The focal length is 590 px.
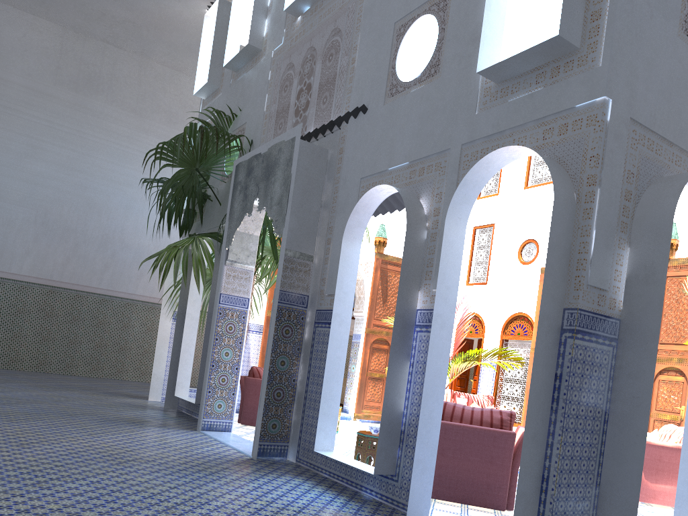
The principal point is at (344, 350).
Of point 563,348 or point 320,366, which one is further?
point 320,366

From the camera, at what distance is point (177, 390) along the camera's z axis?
6215 millimetres

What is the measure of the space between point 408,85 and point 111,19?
682 cm

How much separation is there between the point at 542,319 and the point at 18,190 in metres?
8.64

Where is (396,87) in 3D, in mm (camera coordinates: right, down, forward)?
(330, -1671, 3735)

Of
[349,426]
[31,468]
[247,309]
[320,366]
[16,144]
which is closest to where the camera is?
[31,468]

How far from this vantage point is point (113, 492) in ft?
9.16

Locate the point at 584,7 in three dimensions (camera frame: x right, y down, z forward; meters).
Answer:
(1.06, -1.51, 2.59)

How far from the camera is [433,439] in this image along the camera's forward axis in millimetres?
2996

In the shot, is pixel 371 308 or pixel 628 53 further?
pixel 371 308

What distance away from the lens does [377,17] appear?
402 centimetres

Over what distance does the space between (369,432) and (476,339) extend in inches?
323

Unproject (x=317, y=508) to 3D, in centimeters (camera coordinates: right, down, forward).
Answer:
(-13, 80, 299)

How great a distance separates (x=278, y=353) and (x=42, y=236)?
6359mm

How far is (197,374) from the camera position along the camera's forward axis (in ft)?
33.6

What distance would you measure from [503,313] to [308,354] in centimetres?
530

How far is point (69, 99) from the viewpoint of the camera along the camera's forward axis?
892 cm

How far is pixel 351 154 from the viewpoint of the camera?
4.07 m

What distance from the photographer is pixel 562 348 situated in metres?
2.47

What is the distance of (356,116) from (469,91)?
1126 millimetres

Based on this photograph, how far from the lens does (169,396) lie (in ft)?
21.3

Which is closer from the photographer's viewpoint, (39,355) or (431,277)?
(431,277)

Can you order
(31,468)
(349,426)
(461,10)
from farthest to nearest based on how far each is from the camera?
1. (349,426)
2. (461,10)
3. (31,468)
